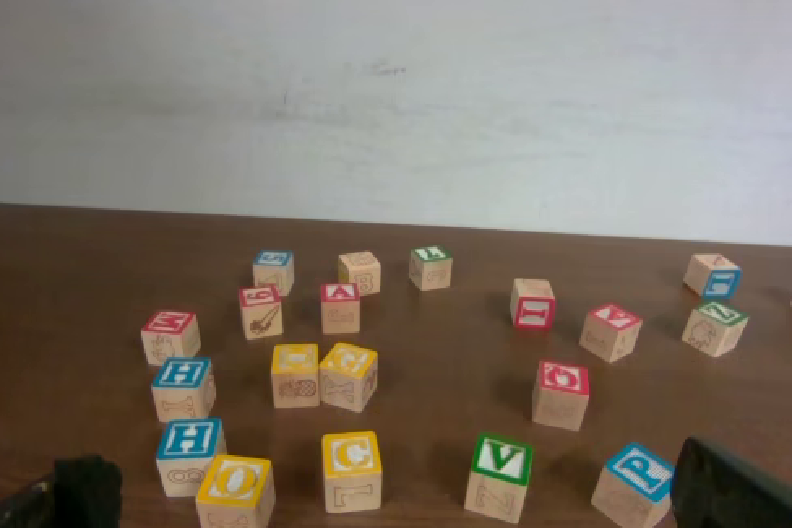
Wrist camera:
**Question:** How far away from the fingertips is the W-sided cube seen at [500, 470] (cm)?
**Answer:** 20.1

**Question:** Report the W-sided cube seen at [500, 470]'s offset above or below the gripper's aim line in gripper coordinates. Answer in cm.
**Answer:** down by 13.2

